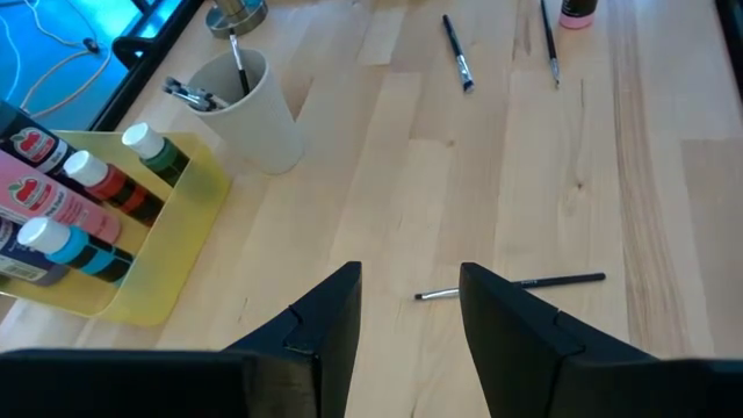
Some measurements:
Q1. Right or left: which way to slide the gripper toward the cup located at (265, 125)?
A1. left

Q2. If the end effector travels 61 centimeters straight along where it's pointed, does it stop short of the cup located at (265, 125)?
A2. no

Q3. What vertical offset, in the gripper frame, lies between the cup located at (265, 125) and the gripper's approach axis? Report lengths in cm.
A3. 1.3 up

